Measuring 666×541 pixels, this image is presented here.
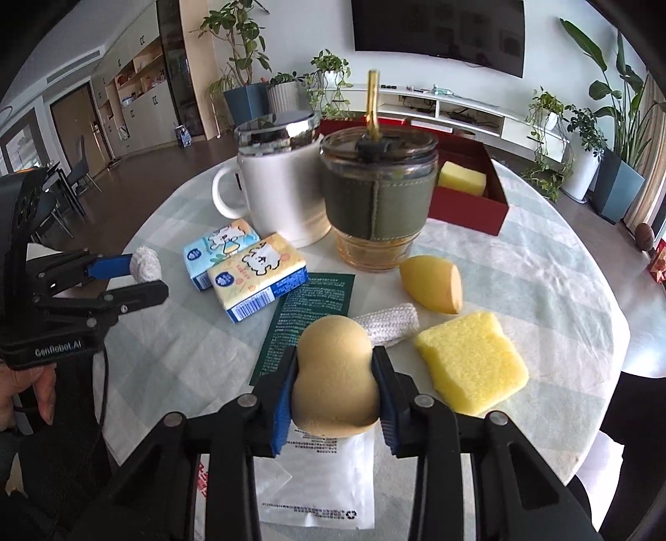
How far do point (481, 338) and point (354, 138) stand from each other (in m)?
0.163

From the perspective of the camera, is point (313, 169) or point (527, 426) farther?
point (313, 169)

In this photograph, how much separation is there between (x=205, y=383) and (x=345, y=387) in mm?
124

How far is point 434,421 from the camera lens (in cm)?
6.5

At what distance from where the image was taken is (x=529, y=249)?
0.227 metres

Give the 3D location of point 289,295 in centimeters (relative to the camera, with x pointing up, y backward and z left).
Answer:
(-0.5, -20.4, 3.6)

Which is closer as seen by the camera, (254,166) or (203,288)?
(254,166)

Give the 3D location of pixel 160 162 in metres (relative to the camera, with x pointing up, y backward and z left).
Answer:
(1.462, -2.181, 1.998)

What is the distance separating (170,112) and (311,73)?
6.532 feet

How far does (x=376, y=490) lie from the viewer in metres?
0.112

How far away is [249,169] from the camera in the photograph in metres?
0.184

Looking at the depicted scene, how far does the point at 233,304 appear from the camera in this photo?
0.177 meters

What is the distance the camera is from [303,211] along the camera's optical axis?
0.213m

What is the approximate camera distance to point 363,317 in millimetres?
169

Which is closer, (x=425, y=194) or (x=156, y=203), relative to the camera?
(x=425, y=194)

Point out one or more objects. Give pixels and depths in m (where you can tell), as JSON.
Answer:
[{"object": "white lidded mug", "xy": [282, 195], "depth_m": 0.197}, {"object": "yellow sponge block", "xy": [470, 362], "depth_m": 0.135}, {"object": "green sachet", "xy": [308, 316]}, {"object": "orange teardrop sponge", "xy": [433, 282], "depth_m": 0.169}, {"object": "open red box", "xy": [470, 204], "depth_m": 0.229}, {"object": "white sachet", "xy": [317, 478], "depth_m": 0.116}]

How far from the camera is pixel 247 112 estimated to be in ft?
5.870

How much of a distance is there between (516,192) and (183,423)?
0.463m
